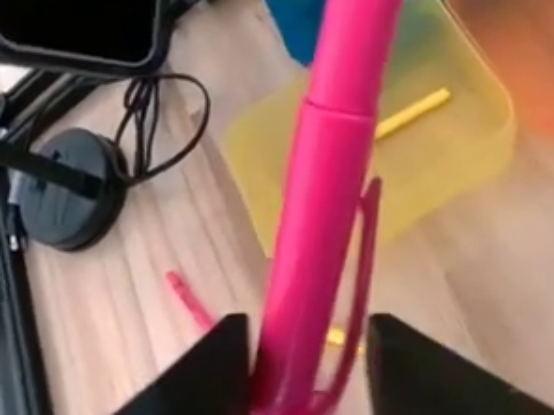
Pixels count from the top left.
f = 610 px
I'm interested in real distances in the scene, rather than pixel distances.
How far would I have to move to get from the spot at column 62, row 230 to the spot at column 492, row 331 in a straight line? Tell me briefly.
About 41.0 centimetres.

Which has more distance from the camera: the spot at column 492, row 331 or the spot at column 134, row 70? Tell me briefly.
The spot at column 492, row 331 is the farther one.

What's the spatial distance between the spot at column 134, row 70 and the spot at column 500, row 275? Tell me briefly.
Close to 32.0 centimetres.

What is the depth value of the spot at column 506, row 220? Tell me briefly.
41.6 centimetres, roughly.

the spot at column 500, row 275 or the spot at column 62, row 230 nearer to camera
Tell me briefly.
That's the spot at column 500, row 275.

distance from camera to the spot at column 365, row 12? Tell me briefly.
Close to 7.9 centimetres.

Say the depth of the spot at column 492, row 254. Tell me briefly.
41.4 centimetres from the camera.

